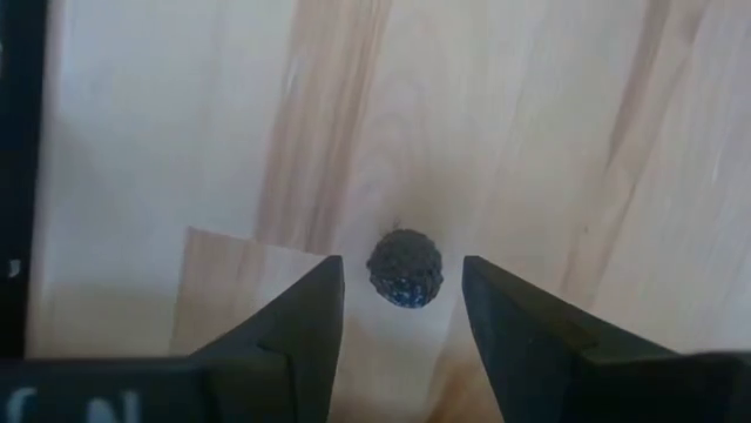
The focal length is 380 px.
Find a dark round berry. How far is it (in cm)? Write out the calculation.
Pixel: (406, 269)
Opposite edges: (373, 250), (440, 286)
Span in the image = √((440 - 373)² + (286 - 250)²) = 76 px
True span ≈ 2.4 cm
Distance = focal length × true span / span in the image = 380 × 2.4 / 76 = 12.0 cm
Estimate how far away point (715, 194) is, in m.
0.125
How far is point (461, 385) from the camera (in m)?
0.138
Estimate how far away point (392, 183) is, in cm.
12.1
